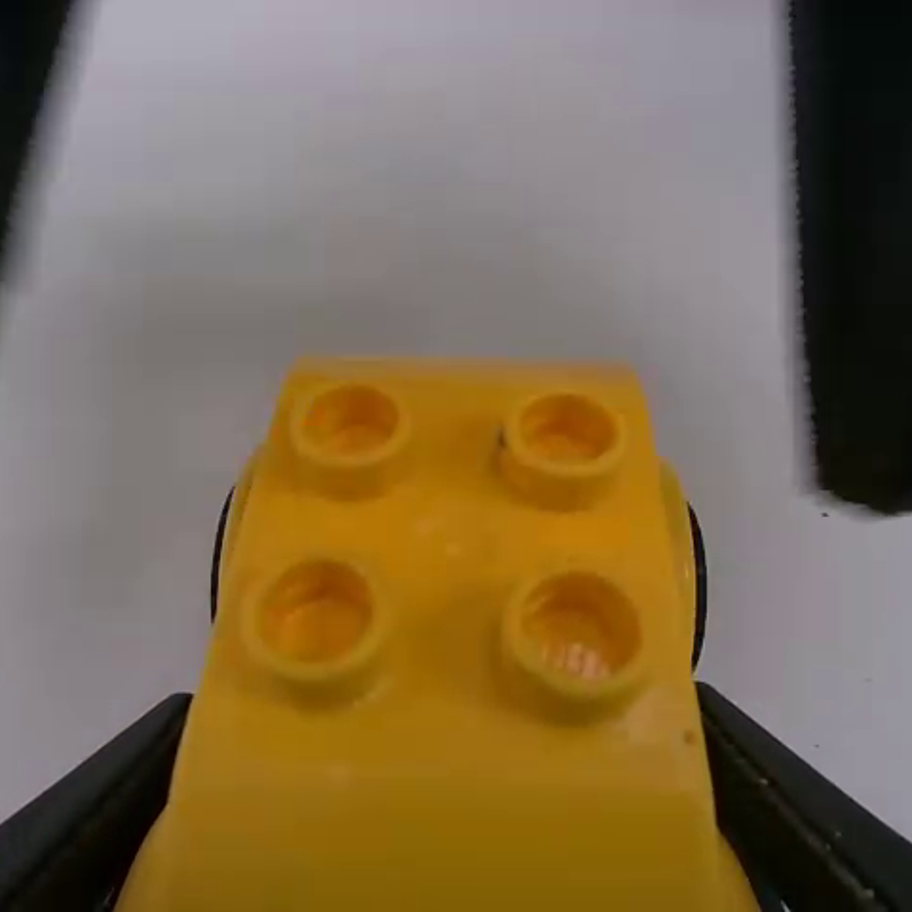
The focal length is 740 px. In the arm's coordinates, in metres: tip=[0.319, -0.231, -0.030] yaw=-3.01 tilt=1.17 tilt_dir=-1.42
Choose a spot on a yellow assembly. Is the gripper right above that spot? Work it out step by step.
Yellow assembly: pixel (428, 665)
Spot straight below the gripper: (436, 732)
Offset right in the picture ≈ 0.000 m
Offset up in the picture ≈ -0.007 m (measured parallel to the ground, though from here the point appears above the landing spot)
Picture right, in the arm's axes = (cos(yaw), sin(yaw)) = (cos(-3.01), sin(-3.01)) = (-0.991, -0.131)
Picture up, in the arm's axes = (-sin(yaw), cos(yaw)) = (0.131, -0.991)
Move = offset right * picture right + offset up * picture up = 0.000 * (-0.991, -0.131) + (-0.007) * (0.131, -0.991) = (-0.001, 0.007) m
Goal = tip + move = (0.319, -0.231) + (-0.001, 0.007) = (0.318, -0.224) m
Length of the move = sqrt((-0.001)^2 + 0.007^2) = 0.007 m
Lined up (within 0.02 m)? 0.007 < 0.02, so yes
